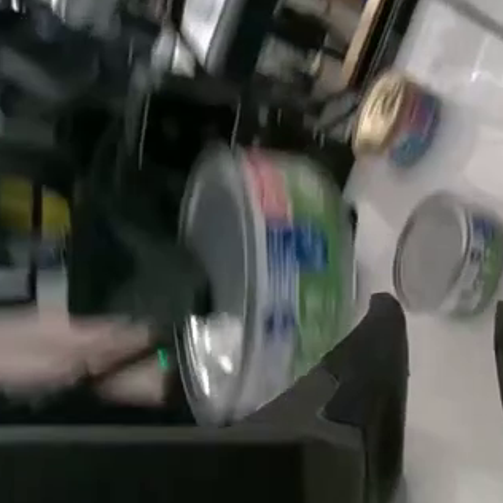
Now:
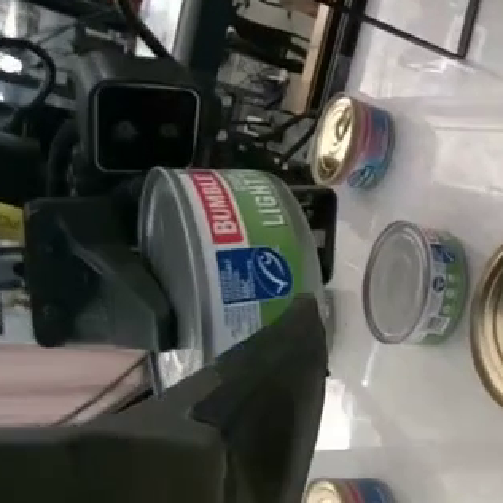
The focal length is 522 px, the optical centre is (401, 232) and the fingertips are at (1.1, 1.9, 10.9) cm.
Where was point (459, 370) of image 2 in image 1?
[485, 344]
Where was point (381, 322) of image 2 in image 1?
[411, 289]
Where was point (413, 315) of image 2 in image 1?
[446, 284]
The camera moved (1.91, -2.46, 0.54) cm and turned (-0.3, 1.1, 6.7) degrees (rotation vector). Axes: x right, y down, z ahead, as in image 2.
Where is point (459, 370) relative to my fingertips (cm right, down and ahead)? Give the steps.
In image 1: (485, 344)
Lens distortion: small
Without the rotation = (485, 344) rotated by (0.3, -1.1, -6.7) degrees = (487, 331)
Shift in y = 331 - 370 = -39 px
Pixels from centre = 331 - 232 = 99 px
Depth = (focal length * move down - pixels from centre * move ahead) / shift = (522 * (-2.46) - 99 * 0.54) / (-39) = (-1284.12 - 53.46) / (-39) = -1337.58 / (-39) = 34.3 cm
Right of the camera = (x - centre x) * depth / focal length = (459 - 401) * 34.3 / 522 = 3.8 cm
Down from the camera = (y - centre y) * depth / focal length = (370 - 232) * 34.3 / 522 = 9.1 cm
Offset = (right, down, depth) - fingertips = (3.8, 9.1, 34.3) - (1.1, 1.9, 10.9) = (2.7, 7.2, 23.4) cm
Between the fingers? no
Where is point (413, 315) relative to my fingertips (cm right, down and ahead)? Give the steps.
In image 1: (446, 284)
Lens distortion: small
Without the rotation = (446, 284) rotated by (0.3, -1.1, -6.7) degrees = (442, 276)
Shift in y = 276 - 315 = -39 px
Pixels from centre = 276 - 232 = 44 px
Depth = (focal length * move down - pixels from centre * move ahead) / shift = (522 * (-2.46) - 44 * 0.54) / (-39) = (-1284.12 - 23.76) / (-39) = -1307.88 / (-39) = 33.5 cm
Right of the camera = (x - centre x) * depth / focal length = (413 - 401) * 33.5 / 522 = 0.8 cm
Down from the camera = (y - centre y) * depth / focal length = (315 - 232) * 33.5 / 522 = 5.3 cm
Offset = (right, down, depth) - fingertips = (0.8, 5.3, 33.5) - (1.1, 1.9, 10.9) = (-0.3, 3.4, 22.6) cm
Between the fingers? no
